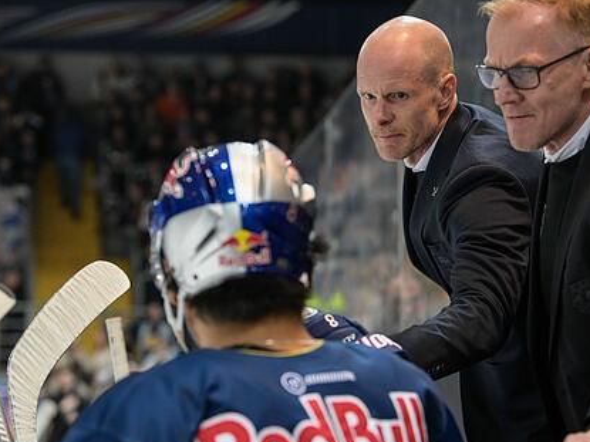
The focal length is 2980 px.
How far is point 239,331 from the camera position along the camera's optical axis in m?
2.89

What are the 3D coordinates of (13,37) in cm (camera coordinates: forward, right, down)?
(3011, -284, -185)

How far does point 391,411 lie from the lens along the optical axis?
9.61 ft

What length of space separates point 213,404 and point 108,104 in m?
28.2

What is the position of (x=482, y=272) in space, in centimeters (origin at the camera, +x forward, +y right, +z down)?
(423, 27, 7)

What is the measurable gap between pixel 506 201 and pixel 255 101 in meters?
26.7

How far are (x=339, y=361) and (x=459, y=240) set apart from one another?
1505 millimetres

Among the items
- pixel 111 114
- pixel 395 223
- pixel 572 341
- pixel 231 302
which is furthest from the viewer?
pixel 111 114

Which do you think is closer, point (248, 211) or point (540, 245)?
point (248, 211)

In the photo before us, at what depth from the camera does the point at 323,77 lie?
104 feet

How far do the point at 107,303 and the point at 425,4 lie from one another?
5128 mm

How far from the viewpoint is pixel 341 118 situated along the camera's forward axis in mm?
12885

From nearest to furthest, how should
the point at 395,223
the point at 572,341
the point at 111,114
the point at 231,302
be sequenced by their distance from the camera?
the point at 231,302 → the point at 572,341 → the point at 395,223 → the point at 111,114

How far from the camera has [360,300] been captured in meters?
11.9

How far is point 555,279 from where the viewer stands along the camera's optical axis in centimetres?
395

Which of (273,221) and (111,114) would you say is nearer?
(273,221)

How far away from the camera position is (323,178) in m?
14.3

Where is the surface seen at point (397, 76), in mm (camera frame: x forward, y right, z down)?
(4889, 168, -238)

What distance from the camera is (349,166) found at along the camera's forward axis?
12.4m

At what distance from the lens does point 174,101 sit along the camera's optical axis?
3111 centimetres

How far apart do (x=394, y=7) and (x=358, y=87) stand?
20.4m

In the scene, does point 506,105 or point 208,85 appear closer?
point 506,105

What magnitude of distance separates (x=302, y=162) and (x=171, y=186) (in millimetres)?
13313
